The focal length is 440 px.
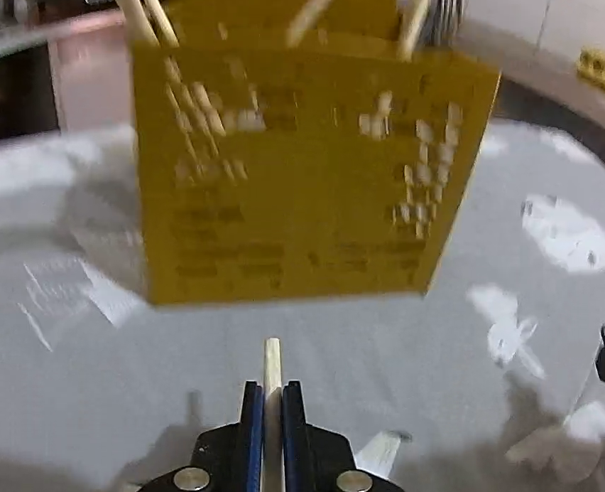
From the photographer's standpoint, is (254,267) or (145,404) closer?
(145,404)

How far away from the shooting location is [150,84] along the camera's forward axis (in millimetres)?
143

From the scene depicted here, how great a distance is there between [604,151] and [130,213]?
4.002 feet

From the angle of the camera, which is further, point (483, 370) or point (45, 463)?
point (483, 370)

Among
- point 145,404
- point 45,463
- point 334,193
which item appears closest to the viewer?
point 45,463

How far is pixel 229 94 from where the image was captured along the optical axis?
0.15 meters

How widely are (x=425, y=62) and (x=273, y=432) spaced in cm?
14.6

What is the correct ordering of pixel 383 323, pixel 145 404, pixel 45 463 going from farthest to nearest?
pixel 383 323 > pixel 145 404 > pixel 45 463

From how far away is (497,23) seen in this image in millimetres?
1498

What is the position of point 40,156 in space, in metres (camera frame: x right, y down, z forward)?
(-0.200, -0.074, 0.291)

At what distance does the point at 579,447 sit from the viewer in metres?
0.17

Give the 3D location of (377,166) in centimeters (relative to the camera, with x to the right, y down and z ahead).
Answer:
(3.3, -3.5, 18.8)

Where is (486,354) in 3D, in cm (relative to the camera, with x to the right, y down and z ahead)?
(9.8, 5.5, 21.3)

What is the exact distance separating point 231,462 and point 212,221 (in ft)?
0.40

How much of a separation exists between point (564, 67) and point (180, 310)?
1.43 metres

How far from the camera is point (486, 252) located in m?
0.28

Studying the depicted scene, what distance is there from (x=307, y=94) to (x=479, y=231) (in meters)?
0.19

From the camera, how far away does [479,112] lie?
181 millimetres

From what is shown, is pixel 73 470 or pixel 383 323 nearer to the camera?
pixel 73 470

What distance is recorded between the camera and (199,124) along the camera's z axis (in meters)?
0.16

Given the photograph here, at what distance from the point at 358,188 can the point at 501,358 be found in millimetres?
119

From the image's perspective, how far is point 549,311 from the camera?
0.25 metres

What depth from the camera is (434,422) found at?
17.9 centimetres
